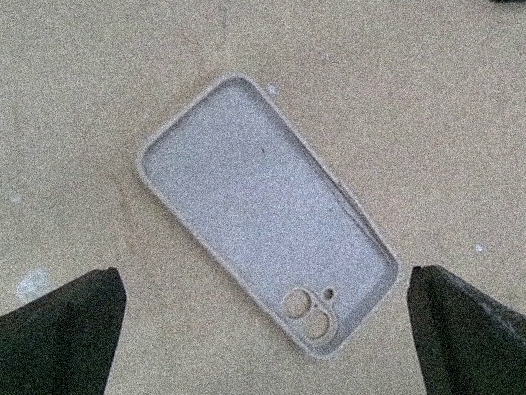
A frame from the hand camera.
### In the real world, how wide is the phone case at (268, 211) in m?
About 0.077 m.

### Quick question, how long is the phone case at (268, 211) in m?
About 0.154 m.

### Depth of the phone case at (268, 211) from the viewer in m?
About 0.288 m.

